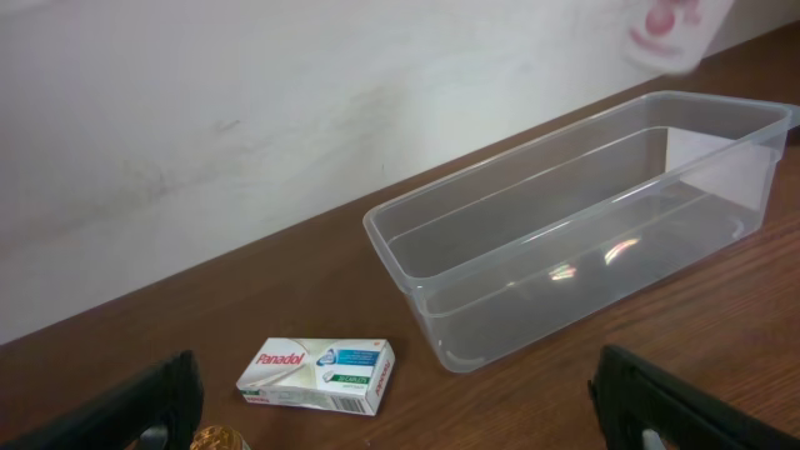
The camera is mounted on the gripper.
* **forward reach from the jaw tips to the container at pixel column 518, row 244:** 15.4 cm
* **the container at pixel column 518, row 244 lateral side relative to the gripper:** right
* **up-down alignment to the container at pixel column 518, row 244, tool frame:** down: 5.1 cm
